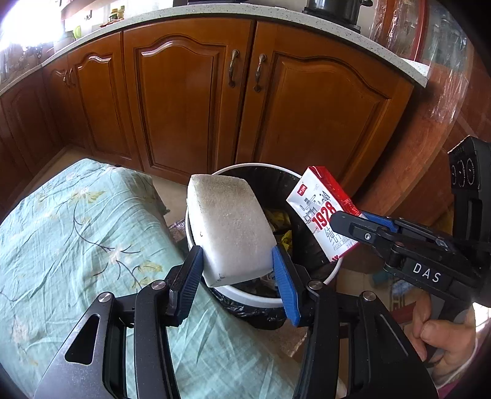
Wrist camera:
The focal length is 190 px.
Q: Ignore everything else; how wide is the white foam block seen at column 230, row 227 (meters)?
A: 0.053 m
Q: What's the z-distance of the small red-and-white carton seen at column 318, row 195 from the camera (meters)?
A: 0.168 m
